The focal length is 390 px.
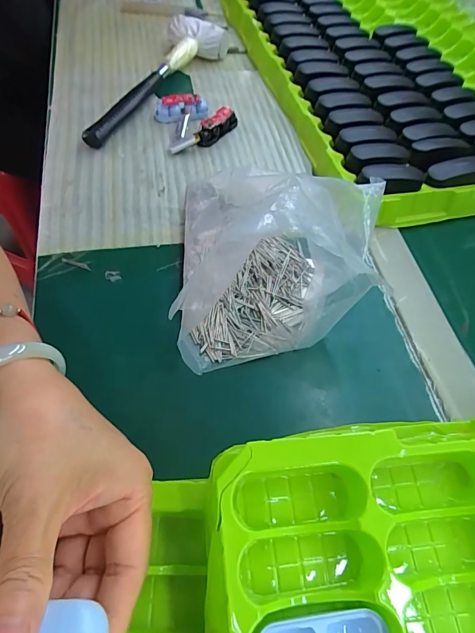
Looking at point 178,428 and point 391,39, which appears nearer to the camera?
point 178,428

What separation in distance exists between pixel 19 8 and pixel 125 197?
1.334ft

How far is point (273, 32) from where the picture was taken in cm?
51.0

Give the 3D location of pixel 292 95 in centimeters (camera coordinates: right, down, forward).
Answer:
(6.3, -25.9, 46.4)

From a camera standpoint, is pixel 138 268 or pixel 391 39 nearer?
pixel 138 268

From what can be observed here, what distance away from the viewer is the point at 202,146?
435 millimetres

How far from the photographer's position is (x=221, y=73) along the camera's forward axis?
508 millimetres

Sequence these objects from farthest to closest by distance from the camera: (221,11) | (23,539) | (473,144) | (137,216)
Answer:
(221,11), (473,144), (137,216), (23,539)

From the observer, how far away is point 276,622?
0.189 metres

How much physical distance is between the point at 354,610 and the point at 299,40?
1.866ft

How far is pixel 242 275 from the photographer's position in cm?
33.9

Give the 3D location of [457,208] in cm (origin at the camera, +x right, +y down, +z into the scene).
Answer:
(22.2, -10.9, 40.5)

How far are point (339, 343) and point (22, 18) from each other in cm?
63.6

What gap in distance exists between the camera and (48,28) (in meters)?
0.559

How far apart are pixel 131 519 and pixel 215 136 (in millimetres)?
393

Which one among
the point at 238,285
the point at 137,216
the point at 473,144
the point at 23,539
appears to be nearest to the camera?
the point at 23,539

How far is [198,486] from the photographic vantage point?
232 millimetres

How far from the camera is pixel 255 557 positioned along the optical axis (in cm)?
21.1

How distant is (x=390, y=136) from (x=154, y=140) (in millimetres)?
253

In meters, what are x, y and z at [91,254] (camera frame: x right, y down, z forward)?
(-0.130, -0.055, 0.349)

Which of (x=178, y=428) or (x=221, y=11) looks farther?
(x=221, y=11)

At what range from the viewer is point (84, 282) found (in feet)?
1.112

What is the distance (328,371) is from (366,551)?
0.123 m
